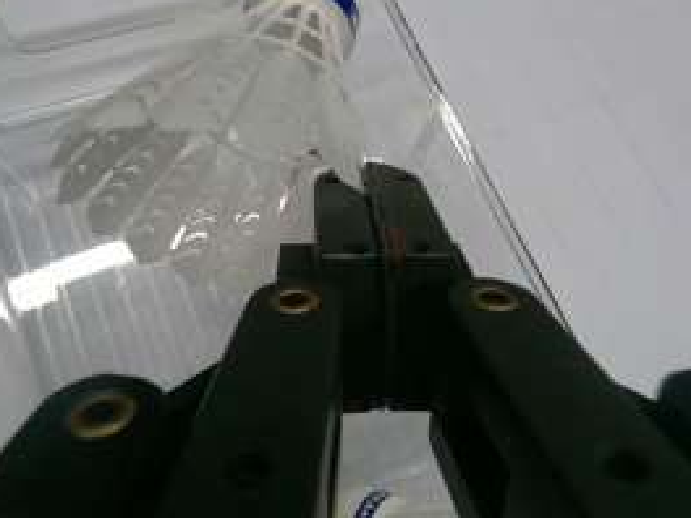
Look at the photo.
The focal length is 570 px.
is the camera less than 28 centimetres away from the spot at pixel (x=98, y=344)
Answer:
yes
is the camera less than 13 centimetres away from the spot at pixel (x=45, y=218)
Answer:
no
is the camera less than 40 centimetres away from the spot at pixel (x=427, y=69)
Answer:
yes
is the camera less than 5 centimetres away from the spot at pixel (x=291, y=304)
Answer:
no
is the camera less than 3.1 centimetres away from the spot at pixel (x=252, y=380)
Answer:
no
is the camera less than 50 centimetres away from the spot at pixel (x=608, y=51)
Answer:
yes
